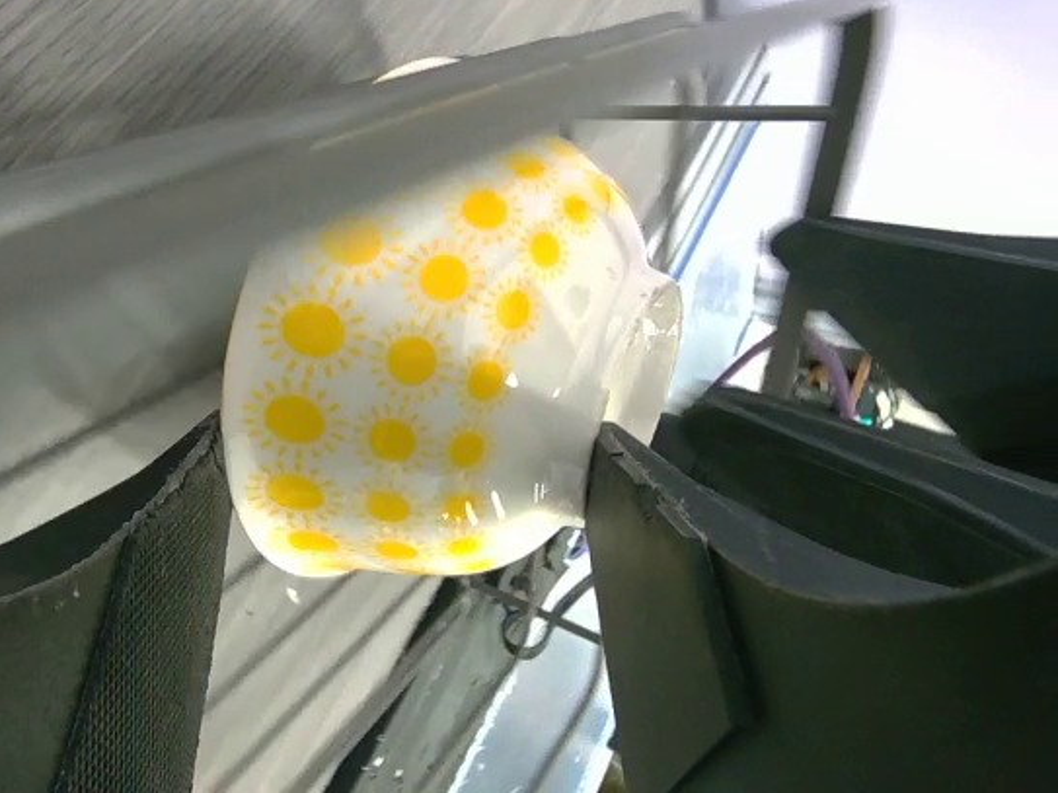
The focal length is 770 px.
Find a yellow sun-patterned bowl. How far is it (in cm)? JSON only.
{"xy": [431, 353], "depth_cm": 12.2}
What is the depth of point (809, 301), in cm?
18.5
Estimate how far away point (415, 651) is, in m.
0.332
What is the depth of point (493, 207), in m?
0.131
